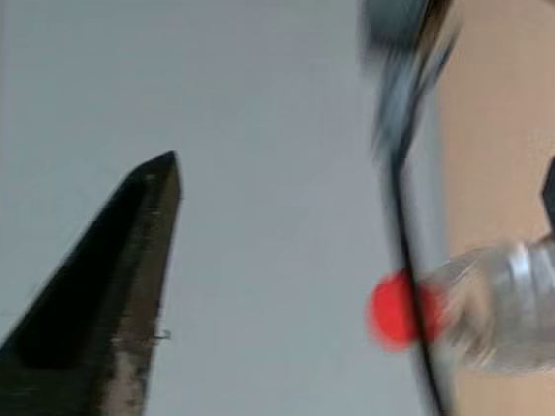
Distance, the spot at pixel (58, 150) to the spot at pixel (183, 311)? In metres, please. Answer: Estimated: 0.139 metres.
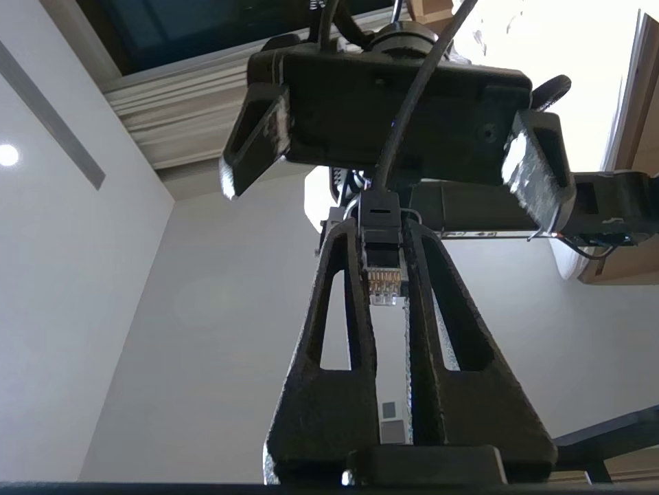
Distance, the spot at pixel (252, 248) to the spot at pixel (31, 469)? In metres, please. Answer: Estimated: 1.443 metres.
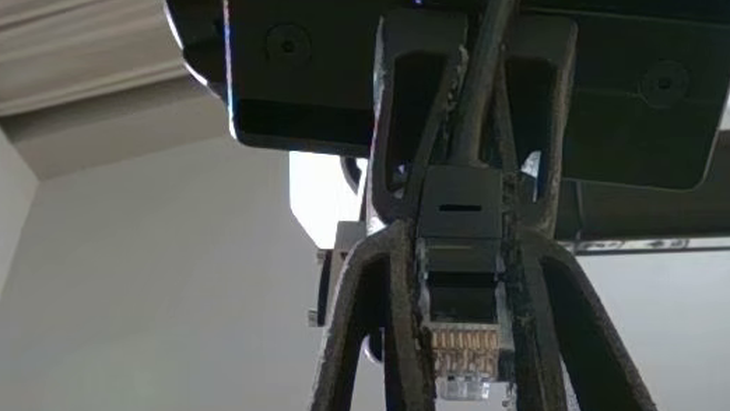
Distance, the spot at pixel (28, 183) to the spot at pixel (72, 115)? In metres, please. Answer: Estimated: 0.271 metres.
